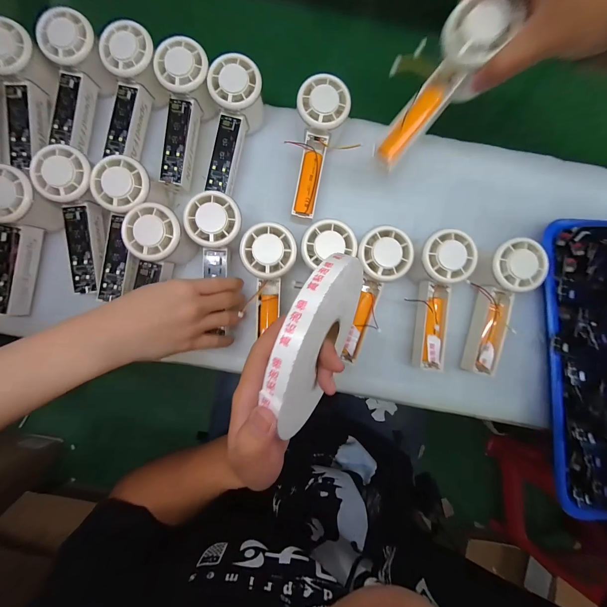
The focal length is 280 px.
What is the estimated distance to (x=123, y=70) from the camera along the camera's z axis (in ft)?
0.98

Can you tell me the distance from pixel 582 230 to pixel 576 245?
2.1 cm

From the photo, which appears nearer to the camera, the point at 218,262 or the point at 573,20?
the point at 573,20

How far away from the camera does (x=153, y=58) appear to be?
11.83 inches

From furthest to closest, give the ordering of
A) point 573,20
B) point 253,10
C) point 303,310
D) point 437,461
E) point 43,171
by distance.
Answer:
point 437,461
point 253,10
point 43,171
point 573,20
point 303,310

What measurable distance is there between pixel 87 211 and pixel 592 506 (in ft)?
2.06

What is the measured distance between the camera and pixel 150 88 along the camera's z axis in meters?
0.33

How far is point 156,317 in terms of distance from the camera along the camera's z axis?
0.23 meters

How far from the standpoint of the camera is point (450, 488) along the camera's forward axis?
108.1 centimetres

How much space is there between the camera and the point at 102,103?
350 mm

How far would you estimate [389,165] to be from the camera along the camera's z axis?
279mm

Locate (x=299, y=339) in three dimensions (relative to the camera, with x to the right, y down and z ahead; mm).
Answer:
(-2, 20, 159)

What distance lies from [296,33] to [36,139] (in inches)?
23.06

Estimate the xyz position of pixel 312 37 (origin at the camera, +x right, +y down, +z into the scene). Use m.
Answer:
(0.019, -0.592, 0.625)

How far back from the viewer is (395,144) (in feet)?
0.91

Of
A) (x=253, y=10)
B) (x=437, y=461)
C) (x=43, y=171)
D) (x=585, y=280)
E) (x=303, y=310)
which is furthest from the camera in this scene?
(x=437, y=461)

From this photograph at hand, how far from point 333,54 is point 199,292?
0.70 meters

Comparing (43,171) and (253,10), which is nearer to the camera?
(43,171)

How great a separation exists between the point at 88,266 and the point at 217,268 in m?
0.14

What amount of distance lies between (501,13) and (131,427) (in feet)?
4.88

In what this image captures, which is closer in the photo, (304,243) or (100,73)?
(304,243)

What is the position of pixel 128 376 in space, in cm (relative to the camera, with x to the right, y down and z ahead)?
(-70.6, 29.6, 113.3)

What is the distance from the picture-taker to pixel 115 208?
0.946 feet
